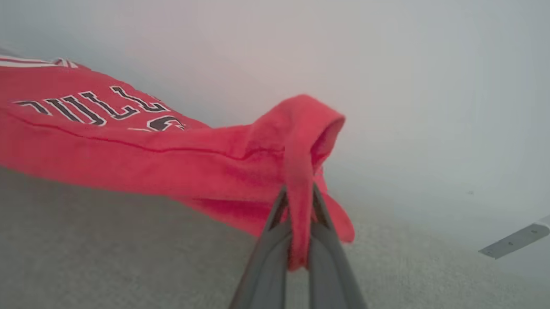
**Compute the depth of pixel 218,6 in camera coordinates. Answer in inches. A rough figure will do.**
12 inches.

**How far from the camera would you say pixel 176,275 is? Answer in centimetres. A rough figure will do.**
19 centimetres.

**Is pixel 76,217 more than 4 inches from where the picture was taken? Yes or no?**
Yes.

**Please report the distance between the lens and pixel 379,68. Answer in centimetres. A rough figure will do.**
30 centimetres.

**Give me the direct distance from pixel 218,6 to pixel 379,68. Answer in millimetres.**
208 millimetres.

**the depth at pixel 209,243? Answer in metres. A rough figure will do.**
0.21 metres.

